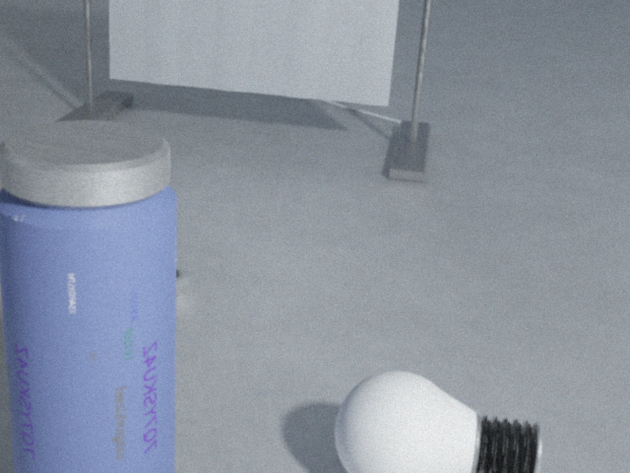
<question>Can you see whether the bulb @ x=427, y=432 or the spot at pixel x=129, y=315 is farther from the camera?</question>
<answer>The bulb @ x=427, y=432.</answer>
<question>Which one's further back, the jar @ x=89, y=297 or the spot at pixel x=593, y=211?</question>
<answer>The spot at pixel x=593, y=211.</answer>
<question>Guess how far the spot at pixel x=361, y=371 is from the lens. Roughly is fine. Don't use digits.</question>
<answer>Forty-six centimetres.</answer>
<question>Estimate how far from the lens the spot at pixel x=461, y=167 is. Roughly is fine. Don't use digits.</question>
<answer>Eighty centimetres.</answer>
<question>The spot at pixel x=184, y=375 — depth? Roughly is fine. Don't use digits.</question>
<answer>Forty-four centimetres.</answer>
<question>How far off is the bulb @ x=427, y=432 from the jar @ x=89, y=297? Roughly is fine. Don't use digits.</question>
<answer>Fourteen centimetres.</answer>
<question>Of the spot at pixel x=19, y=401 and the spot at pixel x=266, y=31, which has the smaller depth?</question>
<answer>The spot at pixel x=19, y=401.</answer>
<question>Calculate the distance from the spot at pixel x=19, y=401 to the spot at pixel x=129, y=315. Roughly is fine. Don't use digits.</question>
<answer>Five centimetres.</answer>
